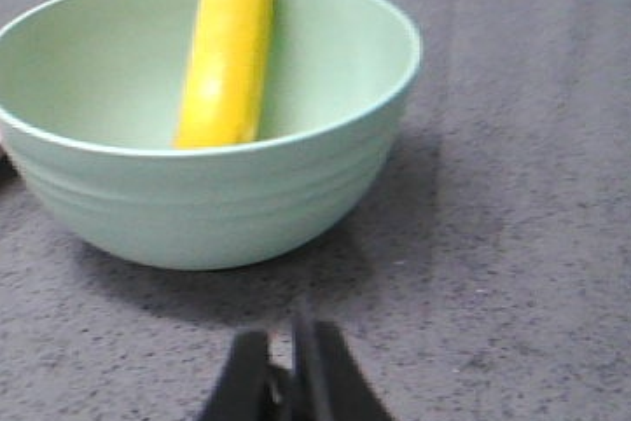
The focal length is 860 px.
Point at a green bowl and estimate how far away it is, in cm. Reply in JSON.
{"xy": [86, 72], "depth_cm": 45.4}
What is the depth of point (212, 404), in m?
0.092
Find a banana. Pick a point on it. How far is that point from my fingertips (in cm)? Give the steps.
Where the fingertips would meet: pixel (294, 393), depth ≈ 11.7 cm
Banana: pixel (221, 100), depth ≈ 41.7 cm
Forward = object depth − fingertip depth = 41.7 − 11.7 = 30.0 cm
Right of the fingertips ≈ -2.8 cm
Down from the fingertips ≈ -6.0 cm
Distance = √(forward² + right² + down²) = √(30.0² + (-2.8)² + (-6.0)²) = 30.7 cm
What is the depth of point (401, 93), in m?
0.348
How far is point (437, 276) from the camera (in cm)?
39.6
